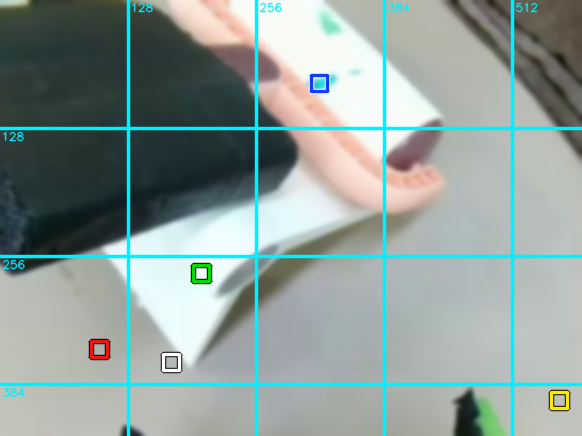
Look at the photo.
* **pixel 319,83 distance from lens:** 194 mm.
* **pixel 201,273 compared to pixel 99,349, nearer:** Pixel 201,273.
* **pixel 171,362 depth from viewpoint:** 240 mm.
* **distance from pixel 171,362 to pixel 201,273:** 100 mm.
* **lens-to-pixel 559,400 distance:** 216 mm.
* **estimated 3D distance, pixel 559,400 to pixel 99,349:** 215 mm.
